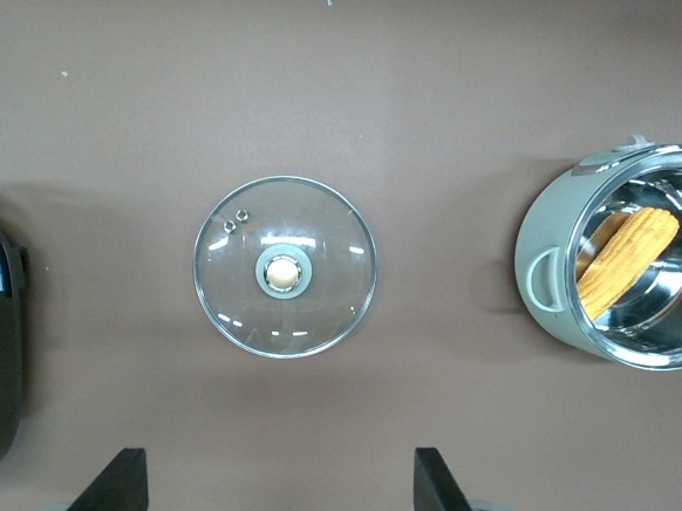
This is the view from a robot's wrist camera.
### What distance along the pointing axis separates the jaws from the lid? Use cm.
40.2 cm.

